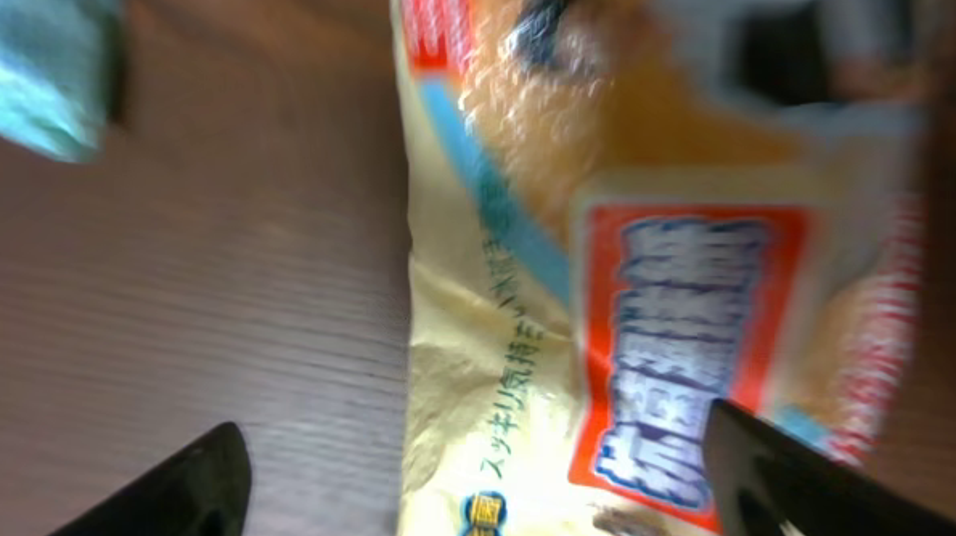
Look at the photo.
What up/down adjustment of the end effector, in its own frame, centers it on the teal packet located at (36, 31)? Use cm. 7 centimetres up
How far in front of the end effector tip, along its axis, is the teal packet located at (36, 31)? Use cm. approximately 8 centimetres
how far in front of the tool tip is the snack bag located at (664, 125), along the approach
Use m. approximately 0.04 metres
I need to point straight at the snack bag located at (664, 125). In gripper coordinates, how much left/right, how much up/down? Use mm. 41 millimetres right / 54 millimetres up
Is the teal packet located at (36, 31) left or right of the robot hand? left
